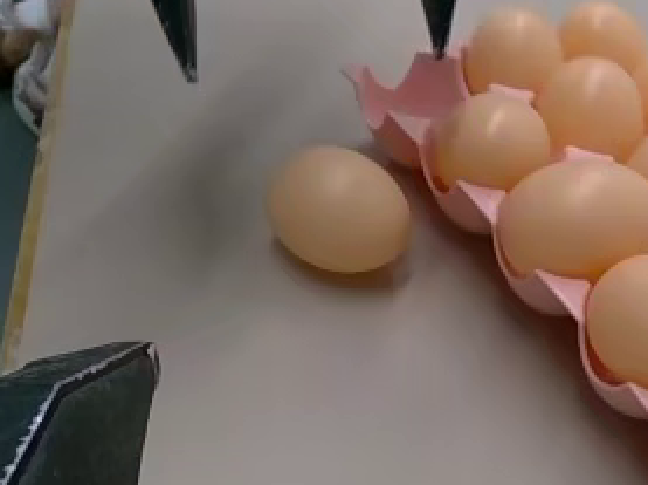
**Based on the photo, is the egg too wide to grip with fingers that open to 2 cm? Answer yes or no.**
Yes.

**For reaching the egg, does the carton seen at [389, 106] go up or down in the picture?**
Down.

